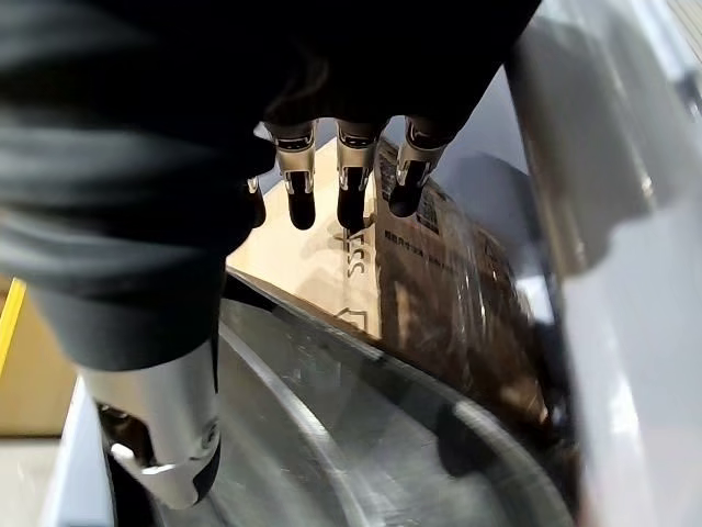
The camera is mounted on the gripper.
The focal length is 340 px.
depth from camera for point 607,348
3.2 inches
which one closer to camera, point 25,33 or point 664,86?
point 25,33
distance point 25,33 and point 607,348
4.5 inches
Point 608,175 or point 297,142, which one's closer?
point 608,175
What's the z-distance of point 105,438 from the camera?
3.0 inches
how far is point 664,86 from point 608,175 in real life
1.0 inches
Work out how far point 213,430 is from the camera's viewpoint.
3.2 inches
